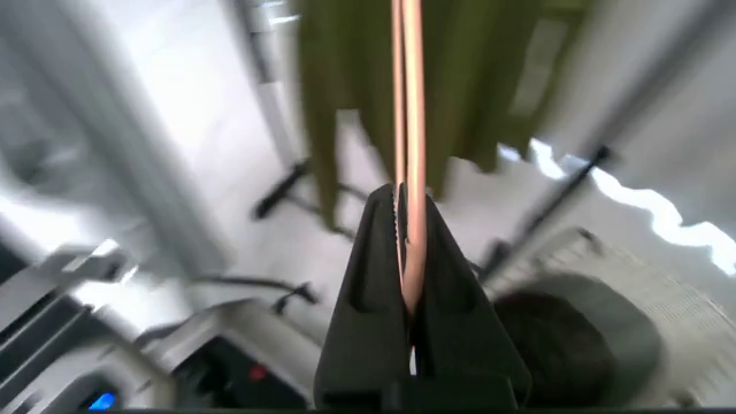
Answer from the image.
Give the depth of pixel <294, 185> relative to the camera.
Pixel <294, 185> sits about 137.5 centimeters away.
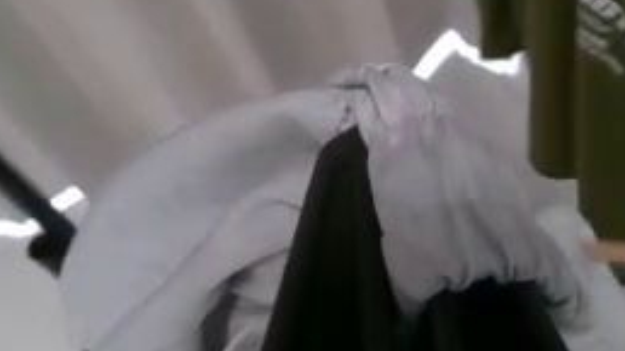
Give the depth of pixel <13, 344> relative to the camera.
Pixel <13, 344> sits about 152.6 centimeters away.
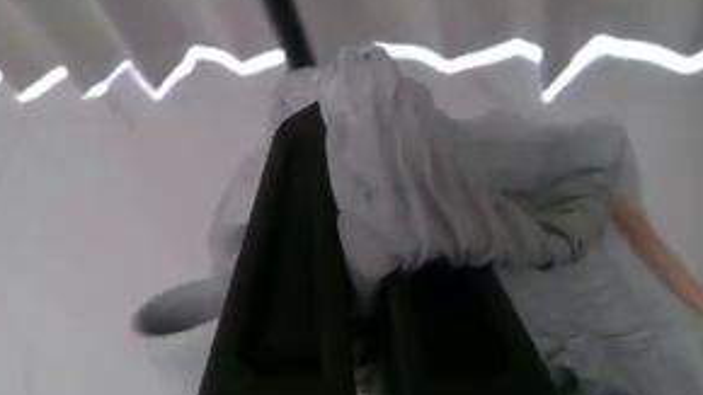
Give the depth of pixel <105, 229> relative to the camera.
Pixel <105, 229> sits about 153.4 centimeters away.
